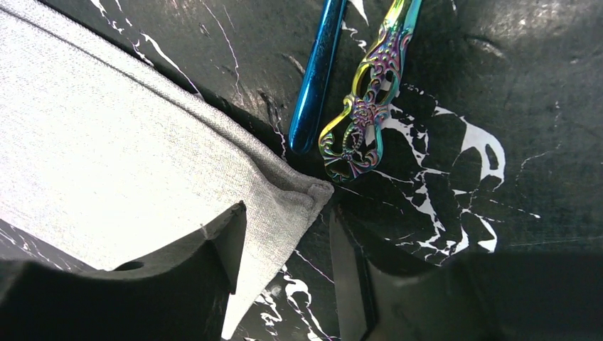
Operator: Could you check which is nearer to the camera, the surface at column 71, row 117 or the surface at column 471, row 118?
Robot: the surface at column 471, row 118
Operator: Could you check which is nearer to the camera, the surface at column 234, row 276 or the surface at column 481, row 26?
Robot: the surface at column 481, row 26
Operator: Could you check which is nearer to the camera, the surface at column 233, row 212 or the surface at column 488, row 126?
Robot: the surface at column 488, row 126
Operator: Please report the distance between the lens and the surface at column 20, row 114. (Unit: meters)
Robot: 0.19 m
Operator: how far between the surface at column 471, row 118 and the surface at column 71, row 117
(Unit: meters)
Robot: 0.20 m
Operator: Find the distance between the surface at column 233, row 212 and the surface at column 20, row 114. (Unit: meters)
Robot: 0.17 m
